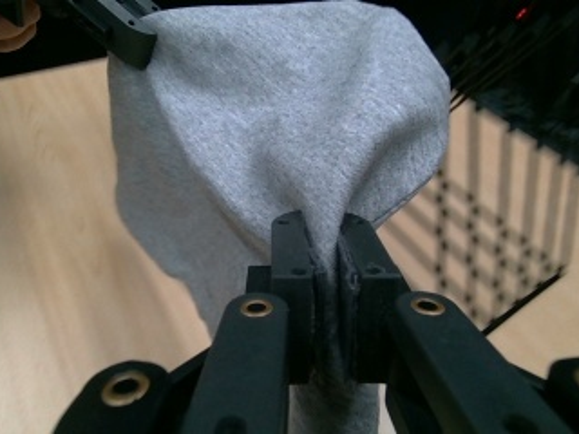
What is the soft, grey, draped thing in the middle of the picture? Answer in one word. Fabric
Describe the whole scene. A grey piece of cloth hangs in the middle of the view, held between the two black jaws of a gripper, with another black gripper-like part near its top left corner. Behind it is a light wood-look surface, with a black wire rack or grid on the right. The top of the background is dark, with a small red light at the upper right.
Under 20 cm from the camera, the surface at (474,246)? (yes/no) No
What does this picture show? A black robot gripper is pinching a piece of grey fabric above a pale wood-look surface.
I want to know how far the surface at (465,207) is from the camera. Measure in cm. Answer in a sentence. Its depth is about 37.8 cm.
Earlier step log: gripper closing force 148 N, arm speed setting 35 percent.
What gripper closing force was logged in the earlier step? The logged gripper closing force was 148 N.
